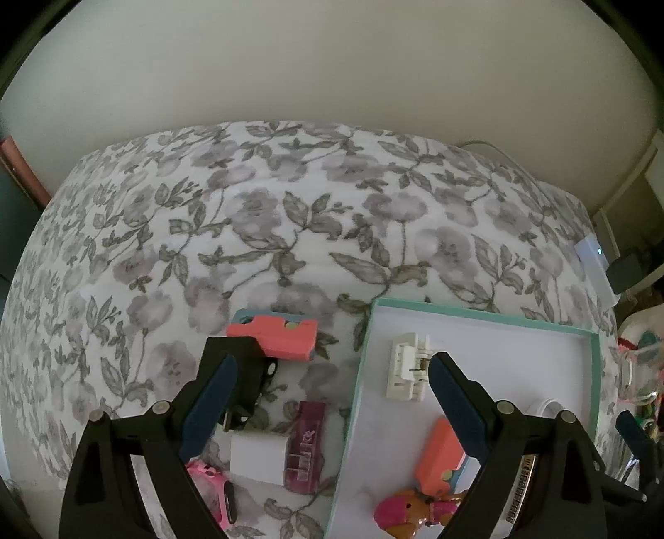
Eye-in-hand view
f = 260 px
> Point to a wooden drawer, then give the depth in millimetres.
Not in frame
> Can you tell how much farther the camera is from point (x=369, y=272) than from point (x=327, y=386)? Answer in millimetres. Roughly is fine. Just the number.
38
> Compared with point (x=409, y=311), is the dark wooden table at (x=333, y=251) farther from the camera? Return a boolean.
Not in this picture
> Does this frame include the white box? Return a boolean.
True
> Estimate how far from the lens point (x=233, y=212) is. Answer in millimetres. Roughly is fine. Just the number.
270
